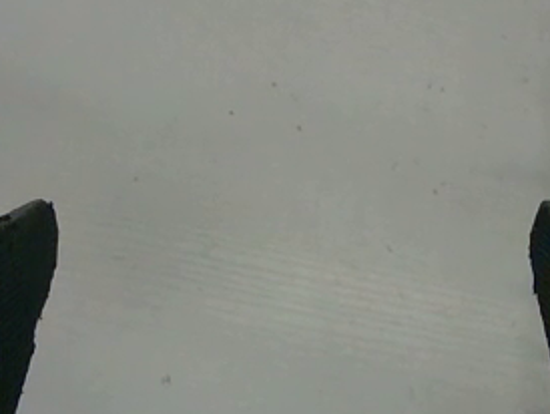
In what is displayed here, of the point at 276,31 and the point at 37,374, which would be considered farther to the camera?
the point at 276,31

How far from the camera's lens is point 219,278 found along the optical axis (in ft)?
1.226

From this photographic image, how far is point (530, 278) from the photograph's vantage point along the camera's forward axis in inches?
15.95

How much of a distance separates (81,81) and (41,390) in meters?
0.142

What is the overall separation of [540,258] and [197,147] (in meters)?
0.261

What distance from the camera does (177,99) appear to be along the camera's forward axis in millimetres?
389

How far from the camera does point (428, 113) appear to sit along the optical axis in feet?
1.360

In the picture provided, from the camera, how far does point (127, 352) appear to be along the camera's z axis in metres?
0.359

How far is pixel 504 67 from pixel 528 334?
0.482ft

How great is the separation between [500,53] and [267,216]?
16.7cm

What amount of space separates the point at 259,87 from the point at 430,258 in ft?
0.402

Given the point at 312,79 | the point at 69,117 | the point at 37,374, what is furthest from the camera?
the point at 312,79

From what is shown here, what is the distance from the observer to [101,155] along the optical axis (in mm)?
375

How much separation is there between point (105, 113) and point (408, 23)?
17.1 cm

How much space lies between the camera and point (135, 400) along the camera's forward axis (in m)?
0.355

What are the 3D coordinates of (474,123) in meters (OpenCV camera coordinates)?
(0.109, -0.045, 0.419)

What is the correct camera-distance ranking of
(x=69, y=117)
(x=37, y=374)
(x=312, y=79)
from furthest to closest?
(x=312, y=79) → (x=69, y=117) → (x=37, y=374)

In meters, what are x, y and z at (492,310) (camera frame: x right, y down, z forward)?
(0.111, 0.052, 0.397)

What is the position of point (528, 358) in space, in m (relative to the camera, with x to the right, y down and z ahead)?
(0.128, 0.076, 0.395)

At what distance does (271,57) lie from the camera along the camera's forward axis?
40.4 centimetres

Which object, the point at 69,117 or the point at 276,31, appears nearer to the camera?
the point at 69,117

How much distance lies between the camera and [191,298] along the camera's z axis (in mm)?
369

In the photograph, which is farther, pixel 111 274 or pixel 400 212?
pixel 400 212
